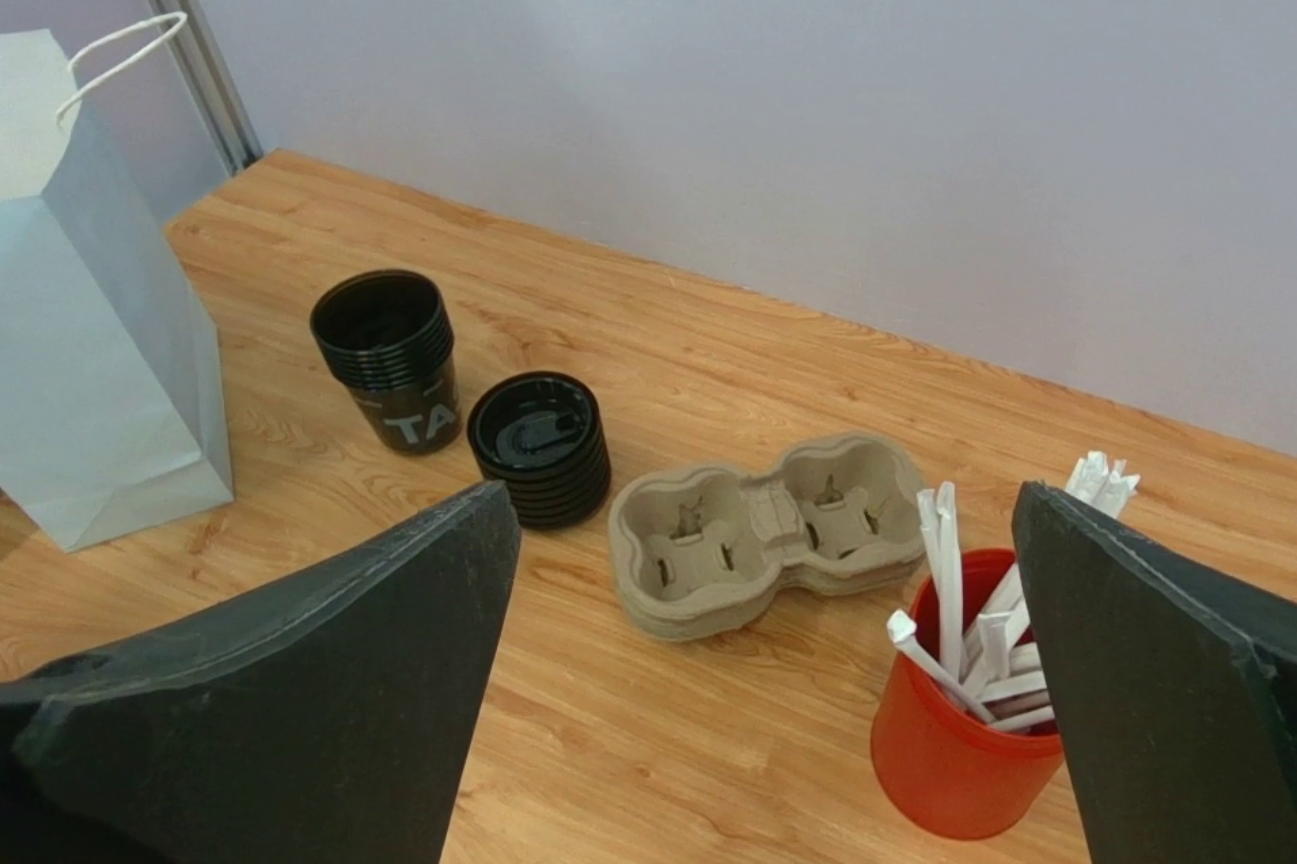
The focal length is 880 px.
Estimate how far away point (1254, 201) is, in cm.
60.1
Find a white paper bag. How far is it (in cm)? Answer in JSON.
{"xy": [35, 326], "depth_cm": 49.8}
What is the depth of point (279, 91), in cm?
90.9
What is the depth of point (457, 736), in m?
0.121
